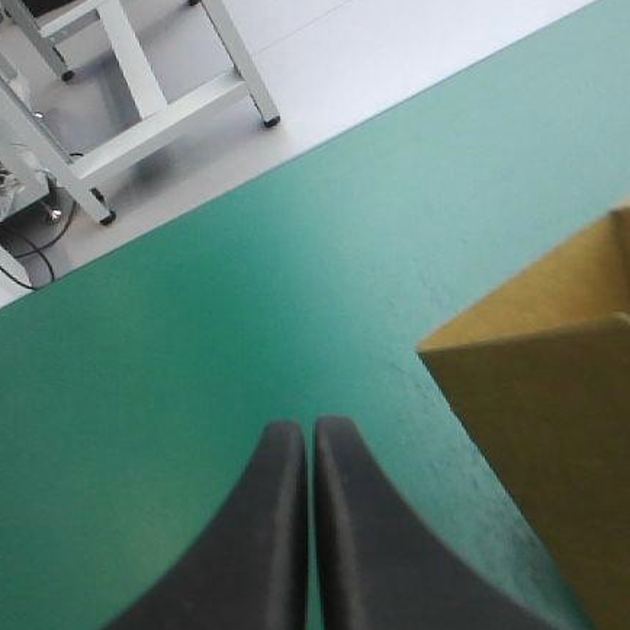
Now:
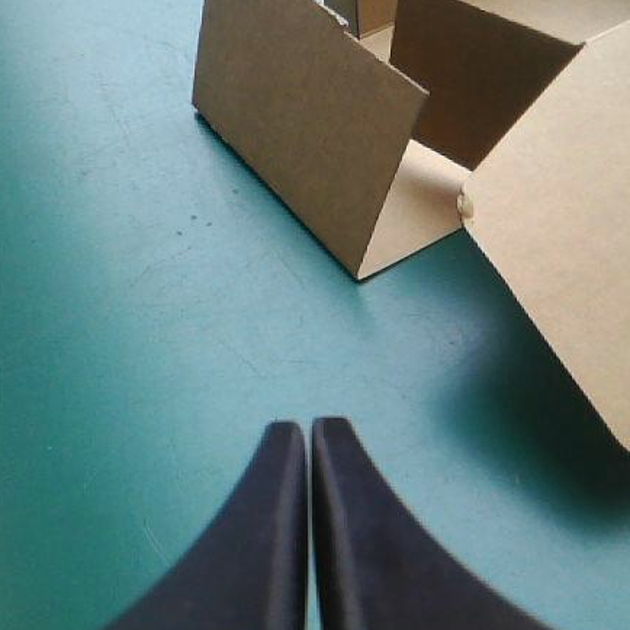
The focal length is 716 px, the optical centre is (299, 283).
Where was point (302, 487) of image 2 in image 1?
on the gripper
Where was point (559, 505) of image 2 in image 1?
out of view
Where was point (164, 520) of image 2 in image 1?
out of view
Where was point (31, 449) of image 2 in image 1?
out of view
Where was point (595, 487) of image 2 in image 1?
out of view
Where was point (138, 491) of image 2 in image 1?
out of view
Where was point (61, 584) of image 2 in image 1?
out of view
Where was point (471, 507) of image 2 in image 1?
out of view
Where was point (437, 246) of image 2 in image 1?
out of view
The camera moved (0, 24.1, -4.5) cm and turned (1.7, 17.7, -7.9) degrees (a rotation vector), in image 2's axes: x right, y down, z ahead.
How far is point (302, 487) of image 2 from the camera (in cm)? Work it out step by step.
Same point in image 1: it moves with the camera, so can't triangulate
Depth ≈ 9.8 cm
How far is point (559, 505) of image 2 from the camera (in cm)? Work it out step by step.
Same point in image 1: out of view, so can't triangulate
Depth ≈ 28.1 cm
